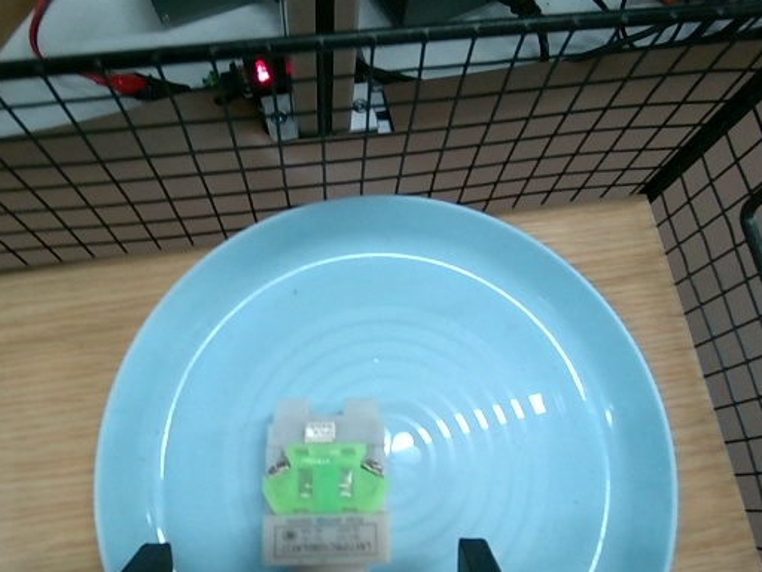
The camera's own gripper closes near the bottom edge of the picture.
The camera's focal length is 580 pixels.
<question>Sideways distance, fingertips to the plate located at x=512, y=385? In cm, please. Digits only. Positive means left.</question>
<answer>-7</answer>
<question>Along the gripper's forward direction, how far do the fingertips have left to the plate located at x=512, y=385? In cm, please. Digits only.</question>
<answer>5</answer>
